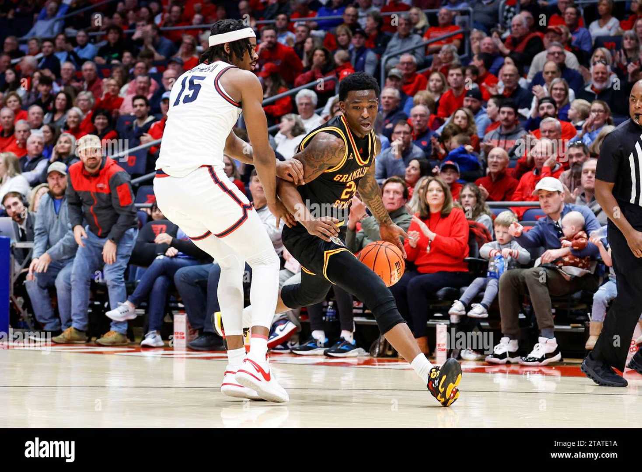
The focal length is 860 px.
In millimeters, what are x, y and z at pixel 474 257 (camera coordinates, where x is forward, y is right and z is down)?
(7770, 1381, 194)

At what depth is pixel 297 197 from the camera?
15.0 feet

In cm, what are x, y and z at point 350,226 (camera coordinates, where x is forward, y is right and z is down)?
(806, 28, -9)

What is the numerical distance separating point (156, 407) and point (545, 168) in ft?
17.7

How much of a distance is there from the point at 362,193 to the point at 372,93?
2.31 feet

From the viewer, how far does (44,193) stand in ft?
32.7

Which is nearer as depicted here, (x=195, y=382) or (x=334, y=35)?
(x=195, y=382)

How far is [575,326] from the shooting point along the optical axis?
7.48m

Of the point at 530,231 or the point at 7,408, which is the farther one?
the point at 530,231

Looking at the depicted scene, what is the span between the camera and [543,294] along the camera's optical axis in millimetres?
6980

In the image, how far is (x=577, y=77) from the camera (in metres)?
10.2

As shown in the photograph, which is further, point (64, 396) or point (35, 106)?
point (35, 106)

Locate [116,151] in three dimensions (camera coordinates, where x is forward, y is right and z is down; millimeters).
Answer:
(11789, -2793, -1154)

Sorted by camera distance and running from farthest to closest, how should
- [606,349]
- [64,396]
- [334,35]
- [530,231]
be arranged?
[334,35], [530,231], [606,349], [64,396]

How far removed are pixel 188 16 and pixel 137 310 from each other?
315 inches

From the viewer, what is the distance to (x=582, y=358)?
7559 millimetres

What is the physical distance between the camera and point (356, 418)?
383cm

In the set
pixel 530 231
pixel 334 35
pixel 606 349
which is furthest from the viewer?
pixel 334 35

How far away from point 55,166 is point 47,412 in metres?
6.28

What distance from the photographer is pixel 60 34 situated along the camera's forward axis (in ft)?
52.4

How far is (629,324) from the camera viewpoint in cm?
532

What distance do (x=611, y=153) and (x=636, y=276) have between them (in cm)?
78

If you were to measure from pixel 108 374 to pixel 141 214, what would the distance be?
4224 mm
